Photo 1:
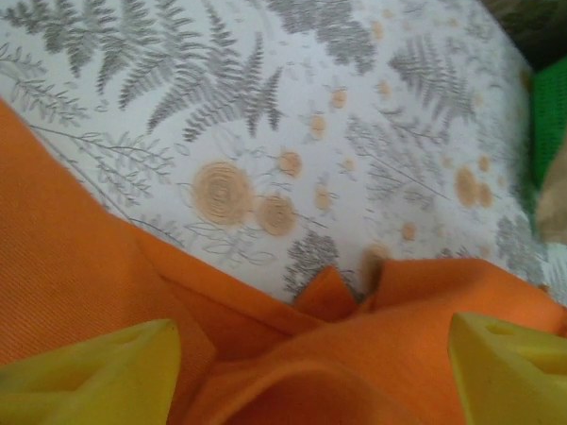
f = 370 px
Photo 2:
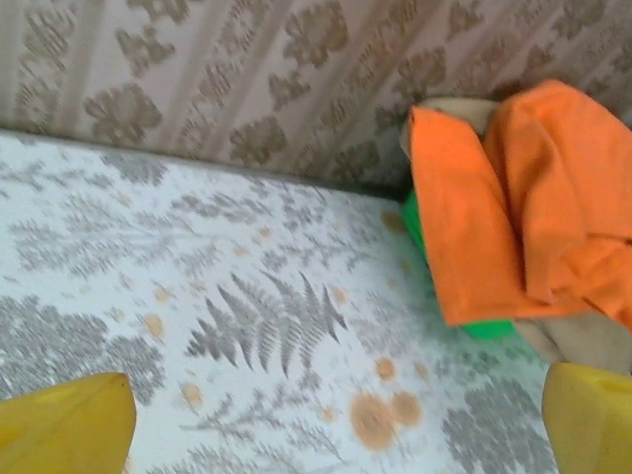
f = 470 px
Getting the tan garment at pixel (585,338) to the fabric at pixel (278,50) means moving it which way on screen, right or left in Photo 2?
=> left
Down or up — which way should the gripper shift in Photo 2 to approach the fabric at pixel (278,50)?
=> up
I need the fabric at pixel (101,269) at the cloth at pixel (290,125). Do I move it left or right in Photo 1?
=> right
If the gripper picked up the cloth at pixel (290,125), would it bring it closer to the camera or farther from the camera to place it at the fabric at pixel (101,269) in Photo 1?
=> closer
